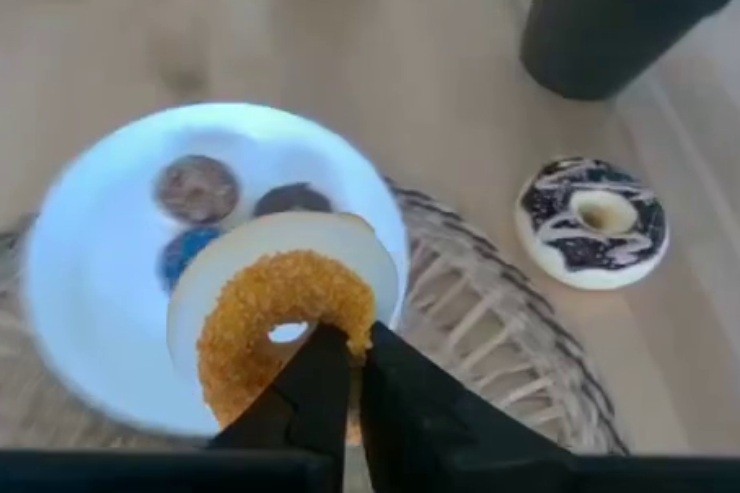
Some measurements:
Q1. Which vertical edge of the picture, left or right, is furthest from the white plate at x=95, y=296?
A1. right

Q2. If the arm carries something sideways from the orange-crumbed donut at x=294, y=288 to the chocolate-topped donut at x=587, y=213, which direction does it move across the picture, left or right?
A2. right

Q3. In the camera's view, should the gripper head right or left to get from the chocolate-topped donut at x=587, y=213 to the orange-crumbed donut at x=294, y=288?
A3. left

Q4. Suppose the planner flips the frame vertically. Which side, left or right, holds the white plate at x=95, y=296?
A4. left

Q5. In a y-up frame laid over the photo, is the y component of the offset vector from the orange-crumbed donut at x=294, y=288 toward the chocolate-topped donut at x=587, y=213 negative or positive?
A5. positive

